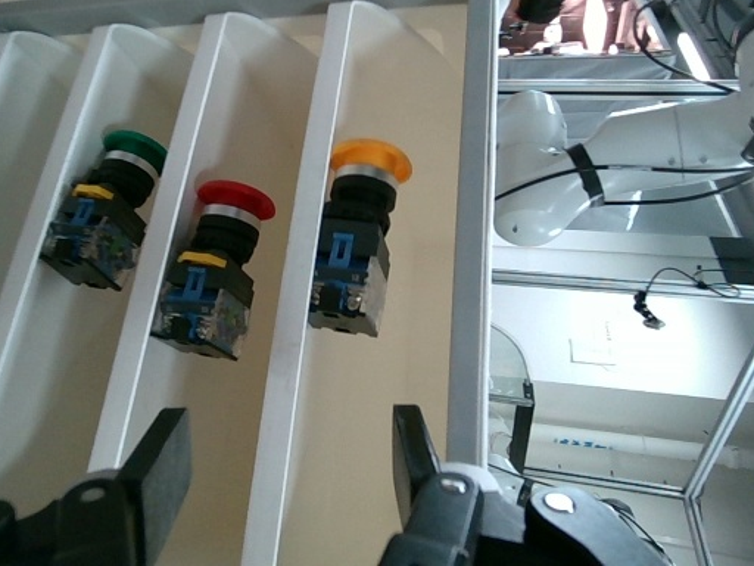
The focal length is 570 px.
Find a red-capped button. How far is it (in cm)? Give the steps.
Position in the image: (214, 271)
Edges: (193, 353), (236, 181)
Size in pixels = sqrt((236 - 193)^2 + (353 - 181)^2) = 177 px
Actual size ≈ 7.8 cm
Distance from the camera = focal length * actual size / size in pixels = 570 * 7.8 / 177 = 25.1 cm
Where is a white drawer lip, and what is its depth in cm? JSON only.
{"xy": [279, 448], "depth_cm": 18.9}
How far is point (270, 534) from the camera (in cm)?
17.7
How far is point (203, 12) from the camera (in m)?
0.29
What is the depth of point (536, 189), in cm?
79.1
